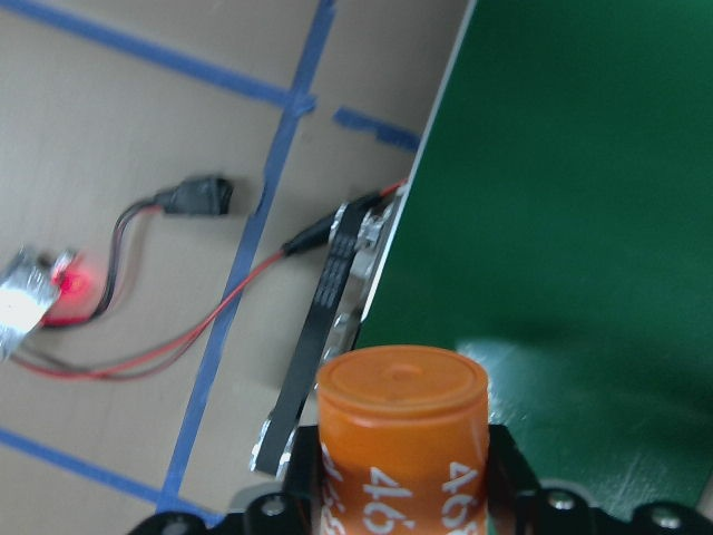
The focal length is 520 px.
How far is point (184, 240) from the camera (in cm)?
28.8
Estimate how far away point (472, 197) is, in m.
0.20
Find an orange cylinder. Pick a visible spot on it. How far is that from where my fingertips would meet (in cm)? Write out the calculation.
Where the fingertips would meet: at (399, 454), depth ~ 16.0 cm
Orange cylinder: at (402, 407), depth ~ 12.5 cm
Ahead = object depth - fingertip depth = 12.5 - 16.0 = -3.5 cm
Right of the fingertips ~ -0.2 cm
Down from the fingertips ~ -2.4 cm
Total distance = sqrt(ahead**2 + right**2 + down**2) = sqrt((-3.5)**2 + (-0.2)**2 + (-2.4)**2) = 4.2 cm
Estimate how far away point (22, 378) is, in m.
0.31
